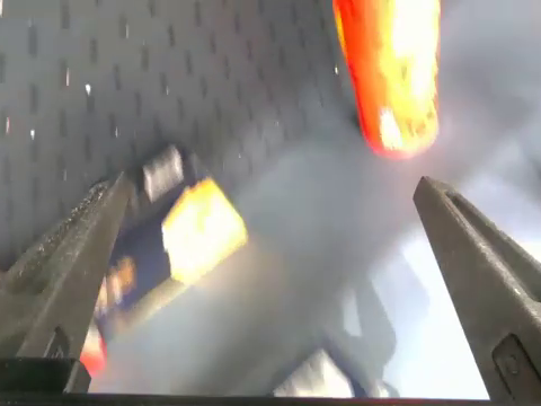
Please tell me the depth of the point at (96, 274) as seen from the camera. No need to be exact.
96mm
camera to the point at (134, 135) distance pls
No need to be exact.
286mm
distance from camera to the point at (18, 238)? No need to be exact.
272mm
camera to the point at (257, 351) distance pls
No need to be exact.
286mm
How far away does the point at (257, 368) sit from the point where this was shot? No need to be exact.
279mm
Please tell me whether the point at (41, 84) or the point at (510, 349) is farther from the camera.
the point at (41, 84)
